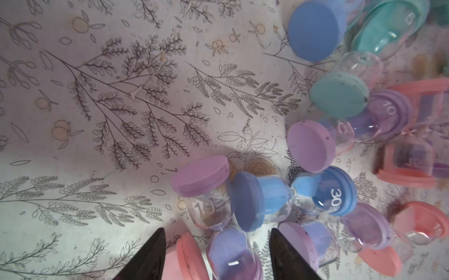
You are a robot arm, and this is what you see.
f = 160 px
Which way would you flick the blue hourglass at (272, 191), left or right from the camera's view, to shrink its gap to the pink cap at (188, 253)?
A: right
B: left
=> B: left
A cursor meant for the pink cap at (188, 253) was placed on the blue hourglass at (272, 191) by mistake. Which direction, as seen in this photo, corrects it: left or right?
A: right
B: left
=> B: left
